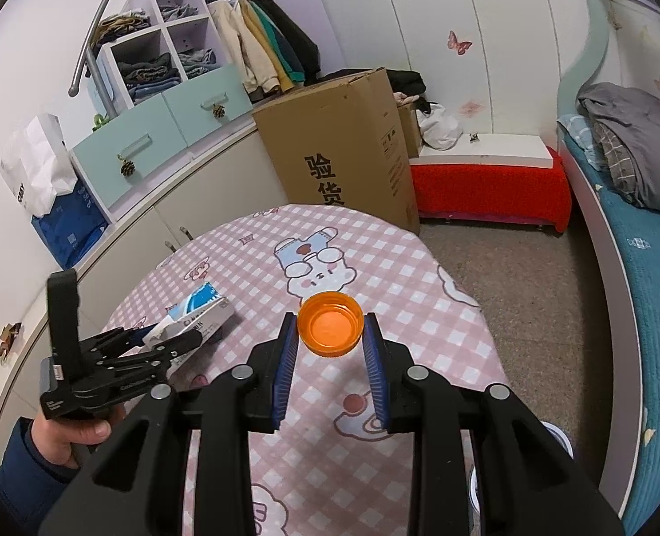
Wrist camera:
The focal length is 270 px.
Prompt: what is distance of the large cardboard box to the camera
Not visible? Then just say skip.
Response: 840 millimeters

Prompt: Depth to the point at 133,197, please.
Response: 691 millimeters

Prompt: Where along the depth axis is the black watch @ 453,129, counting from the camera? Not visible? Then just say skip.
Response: skip

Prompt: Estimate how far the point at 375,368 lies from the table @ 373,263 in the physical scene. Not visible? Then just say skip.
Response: 196 millimeters

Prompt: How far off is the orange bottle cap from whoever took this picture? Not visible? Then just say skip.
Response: 126 millimeters

